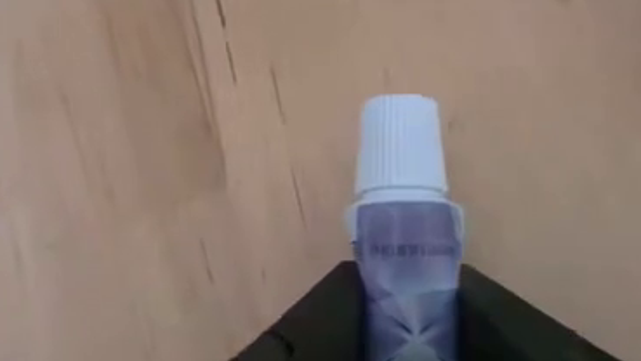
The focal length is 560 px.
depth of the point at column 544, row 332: 7.3 cm
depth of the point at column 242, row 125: 13.3 cm
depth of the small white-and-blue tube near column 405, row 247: 9.2 cm
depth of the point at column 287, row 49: 13.8 cm
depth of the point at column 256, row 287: 12.0 cm
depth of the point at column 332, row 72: 13.4 cm
